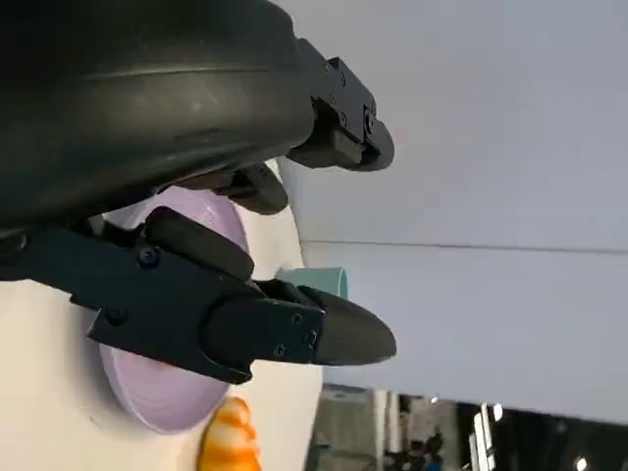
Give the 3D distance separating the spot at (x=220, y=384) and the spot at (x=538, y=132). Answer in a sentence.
distance from the spot at (x=220, y=384) to the spot at (x=538, y=132) is roughly 0.459m
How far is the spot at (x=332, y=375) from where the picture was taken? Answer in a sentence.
The spot at (x=332, y=375) has a depth from the camera of 0.826m.
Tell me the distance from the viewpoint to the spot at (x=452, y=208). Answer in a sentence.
The spot at (x=452, y=208) appears at a camera distance of 0.556m.
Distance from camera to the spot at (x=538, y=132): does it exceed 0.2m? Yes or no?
yes
